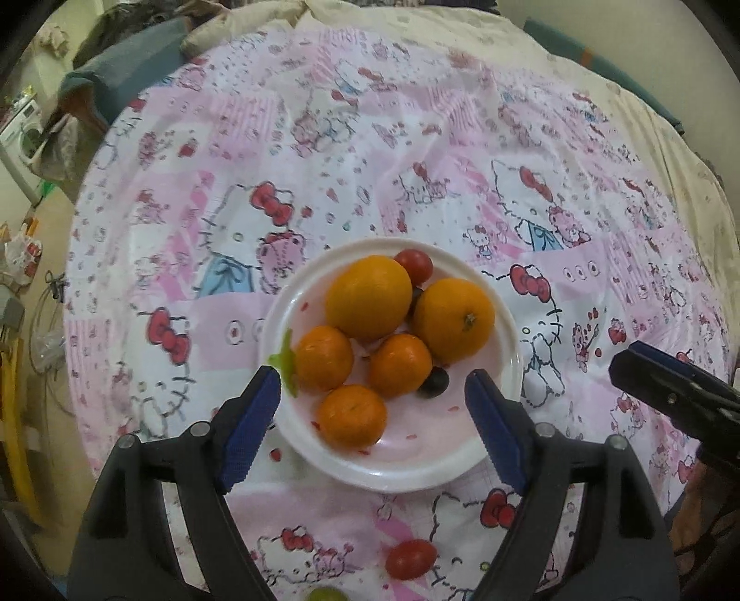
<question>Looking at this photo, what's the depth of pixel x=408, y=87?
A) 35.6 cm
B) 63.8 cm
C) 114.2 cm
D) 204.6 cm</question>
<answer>A)</answer>
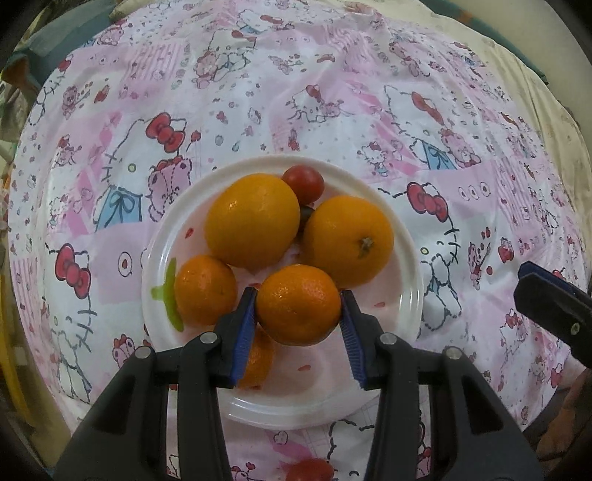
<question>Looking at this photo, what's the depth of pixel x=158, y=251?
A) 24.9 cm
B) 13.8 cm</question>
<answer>B)</answer>
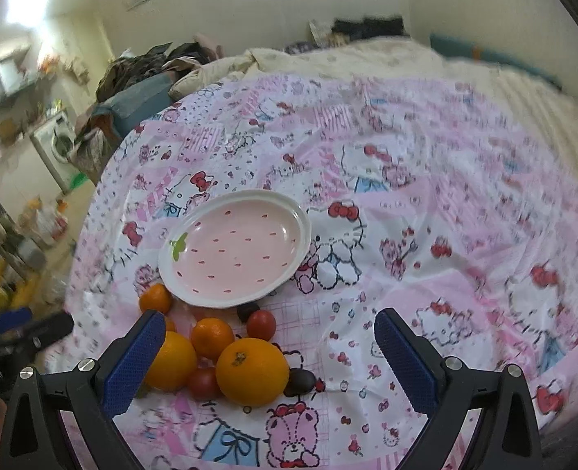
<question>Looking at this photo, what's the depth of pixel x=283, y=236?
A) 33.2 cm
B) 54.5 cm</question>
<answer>A)</answer>
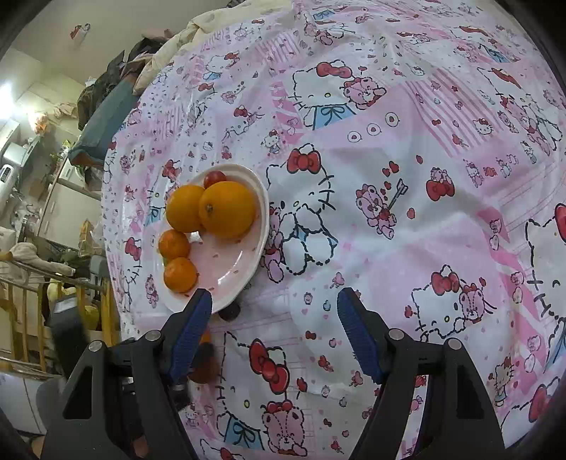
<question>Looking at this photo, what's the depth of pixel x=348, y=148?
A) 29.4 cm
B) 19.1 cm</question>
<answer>B)</answer>
